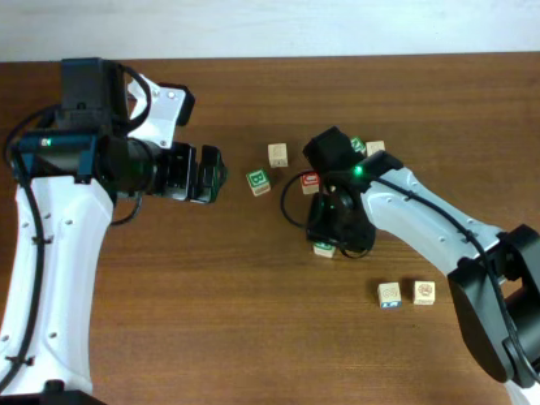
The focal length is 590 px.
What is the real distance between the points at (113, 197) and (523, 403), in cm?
44.4
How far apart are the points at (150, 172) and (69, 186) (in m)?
0.156
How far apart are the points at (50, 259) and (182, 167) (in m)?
0.242
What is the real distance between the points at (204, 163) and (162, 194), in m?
0.061
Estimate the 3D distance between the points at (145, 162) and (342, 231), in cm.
29.9
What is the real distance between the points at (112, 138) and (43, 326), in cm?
17.7
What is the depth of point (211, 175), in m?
0.686
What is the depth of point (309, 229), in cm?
84.6
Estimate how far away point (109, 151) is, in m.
0.514
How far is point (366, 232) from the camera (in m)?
0.869
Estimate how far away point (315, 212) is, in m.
0.856
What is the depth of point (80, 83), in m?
0.559
